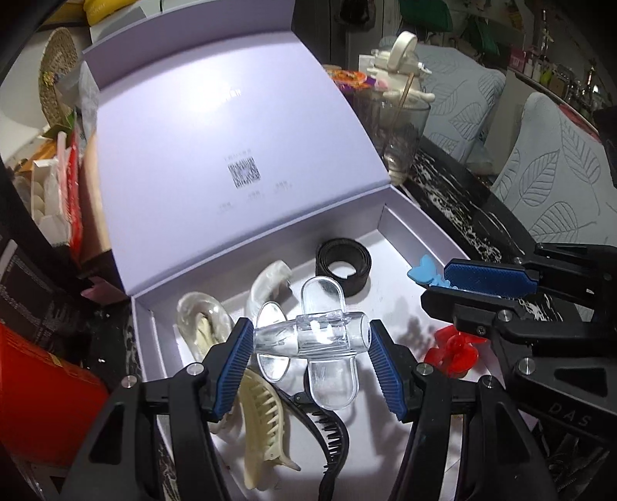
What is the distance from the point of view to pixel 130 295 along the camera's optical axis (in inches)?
5.03

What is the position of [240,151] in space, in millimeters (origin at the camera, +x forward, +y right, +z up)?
(151, -48, 78)

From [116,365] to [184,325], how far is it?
12.0 cm

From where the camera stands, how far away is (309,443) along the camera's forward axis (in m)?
0.124

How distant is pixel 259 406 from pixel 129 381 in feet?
0.259

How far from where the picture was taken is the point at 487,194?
27.1 cm

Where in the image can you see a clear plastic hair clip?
(312, 337)

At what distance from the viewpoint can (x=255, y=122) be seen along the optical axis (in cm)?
15.5

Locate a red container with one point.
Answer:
(42, 401)

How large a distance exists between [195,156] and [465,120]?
0.598 meters

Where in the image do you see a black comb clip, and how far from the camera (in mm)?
[332,436], 122 mm

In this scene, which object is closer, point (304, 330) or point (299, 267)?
point (304, 330)

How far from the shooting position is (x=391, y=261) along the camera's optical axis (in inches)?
8.05

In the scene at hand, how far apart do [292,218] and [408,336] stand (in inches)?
4.94

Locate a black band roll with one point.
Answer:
[343, 266]

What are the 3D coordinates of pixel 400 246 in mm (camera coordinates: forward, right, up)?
(203, 85, 13)

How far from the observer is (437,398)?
0.058 metres

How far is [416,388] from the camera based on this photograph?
0.221 ft

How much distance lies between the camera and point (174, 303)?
0.500 feet

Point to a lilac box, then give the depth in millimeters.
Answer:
[420, 235], 176 millimeters

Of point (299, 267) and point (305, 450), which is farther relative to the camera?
point (299, 267)

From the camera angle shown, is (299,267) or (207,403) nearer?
(207,403)
